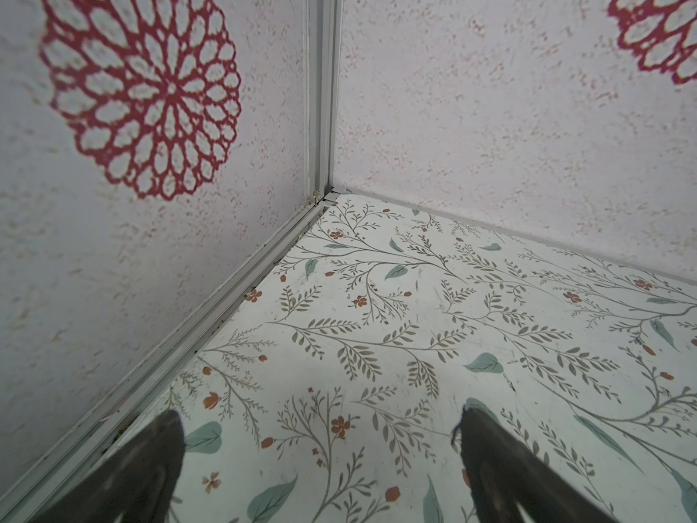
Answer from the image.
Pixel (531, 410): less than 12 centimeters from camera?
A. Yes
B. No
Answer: B
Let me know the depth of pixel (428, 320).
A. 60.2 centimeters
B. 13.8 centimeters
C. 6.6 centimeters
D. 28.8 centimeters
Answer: D
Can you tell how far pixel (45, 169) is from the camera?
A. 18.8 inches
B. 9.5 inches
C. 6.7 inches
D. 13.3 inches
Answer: C
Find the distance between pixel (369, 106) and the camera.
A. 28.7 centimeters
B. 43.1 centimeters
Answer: B
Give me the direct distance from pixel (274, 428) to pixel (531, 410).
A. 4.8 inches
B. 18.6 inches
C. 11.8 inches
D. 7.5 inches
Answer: D
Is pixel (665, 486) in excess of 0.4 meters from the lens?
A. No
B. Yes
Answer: A
